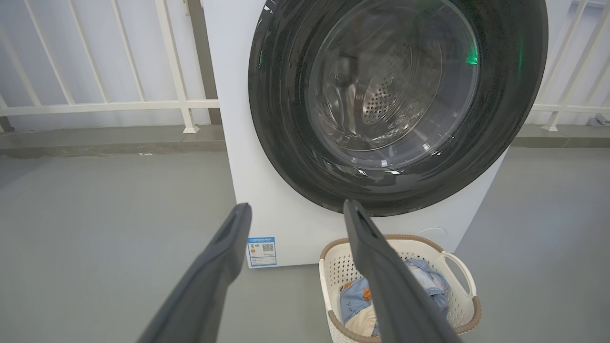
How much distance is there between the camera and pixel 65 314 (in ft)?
1.597

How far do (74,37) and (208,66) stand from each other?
1.849ft

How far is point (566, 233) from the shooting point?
72.5 cm

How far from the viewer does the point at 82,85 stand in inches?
41.00

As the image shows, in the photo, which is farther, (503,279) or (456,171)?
(503,279)

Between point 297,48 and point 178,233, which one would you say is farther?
point 178,233

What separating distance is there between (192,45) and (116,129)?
649 millimetres

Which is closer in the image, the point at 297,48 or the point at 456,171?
the point at 297,48

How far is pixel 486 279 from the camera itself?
584mm

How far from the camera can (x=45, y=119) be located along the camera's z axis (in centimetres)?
116.5

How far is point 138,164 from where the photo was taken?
107.4 cm

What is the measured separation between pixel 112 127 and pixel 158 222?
844 millimetres

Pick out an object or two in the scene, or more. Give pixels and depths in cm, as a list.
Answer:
- white railing (95,108): 108.5 cm

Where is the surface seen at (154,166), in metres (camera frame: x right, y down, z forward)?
(-0.677, -0.004, 1.051)

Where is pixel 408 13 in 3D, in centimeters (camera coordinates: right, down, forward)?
(16.0, -23.7, 35.5)

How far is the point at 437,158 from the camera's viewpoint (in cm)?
44.3

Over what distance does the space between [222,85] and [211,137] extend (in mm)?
849

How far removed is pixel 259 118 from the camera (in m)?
0.367
